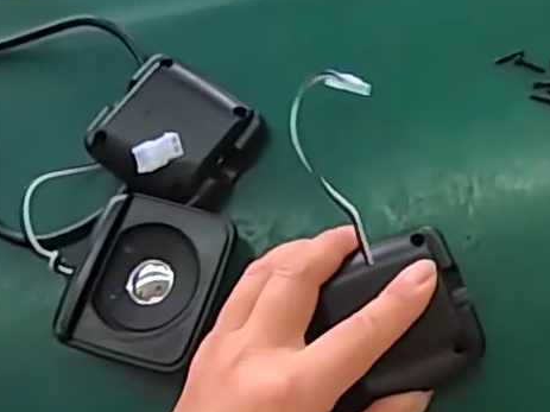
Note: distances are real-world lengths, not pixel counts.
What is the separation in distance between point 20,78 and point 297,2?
0.171 meters

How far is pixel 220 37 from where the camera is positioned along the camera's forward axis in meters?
0.396

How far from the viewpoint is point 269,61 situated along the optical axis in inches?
15.82

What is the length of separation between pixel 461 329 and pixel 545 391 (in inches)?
1.97

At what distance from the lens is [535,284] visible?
0.317m

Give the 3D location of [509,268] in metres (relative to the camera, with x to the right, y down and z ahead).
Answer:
(0.111, 0.030, 0.322)

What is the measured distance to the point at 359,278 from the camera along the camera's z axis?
1.006 feet

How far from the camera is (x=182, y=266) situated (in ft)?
1.111

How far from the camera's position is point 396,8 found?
41.3 cm

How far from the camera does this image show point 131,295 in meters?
0.337

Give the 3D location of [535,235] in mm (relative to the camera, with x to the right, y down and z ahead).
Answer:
(125, 15, 324)

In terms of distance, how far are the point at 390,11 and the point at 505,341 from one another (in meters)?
0.209

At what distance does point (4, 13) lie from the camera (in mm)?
466

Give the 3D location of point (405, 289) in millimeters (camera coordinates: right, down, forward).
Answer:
(55, 34, 290)

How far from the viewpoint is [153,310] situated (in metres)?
0.334
